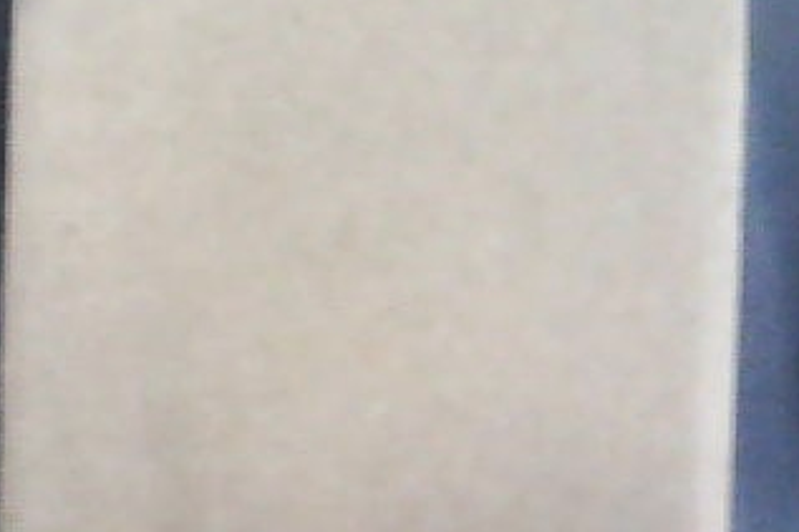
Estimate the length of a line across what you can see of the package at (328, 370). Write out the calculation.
True size ~ 4.3 cm
Edge pixels: (1, 361), (734, 382)
Size in the image = sqrt((734 - 1)**2 + (382 - 361)**2) = 733 px
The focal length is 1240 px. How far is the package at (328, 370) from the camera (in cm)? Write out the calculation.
Depth = focal length * true size / size in the image = 1240 * 4.3 / 733 = 7.3 cm
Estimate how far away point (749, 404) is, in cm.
32.5
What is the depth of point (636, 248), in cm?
7.1
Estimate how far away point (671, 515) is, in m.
0.071
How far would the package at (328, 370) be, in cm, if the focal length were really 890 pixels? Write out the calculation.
Depth = focal length * true size / size in the image = 890 * 4.3 / 733 = 5.2 cm
